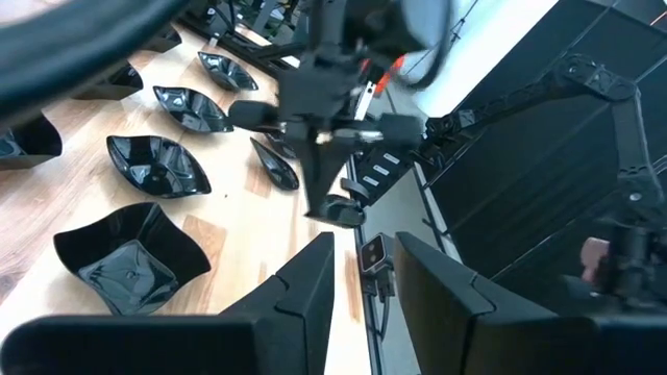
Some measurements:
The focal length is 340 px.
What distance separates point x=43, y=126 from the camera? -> 29.8 centimeters
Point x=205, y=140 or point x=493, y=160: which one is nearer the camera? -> Point x=205, y=140
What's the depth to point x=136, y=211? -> 29.6 centimeters
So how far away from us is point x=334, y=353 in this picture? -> 34.6 centimeters
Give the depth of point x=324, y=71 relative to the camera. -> 25.2 centimeters
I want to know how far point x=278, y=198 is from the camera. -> 46.5 centimeters
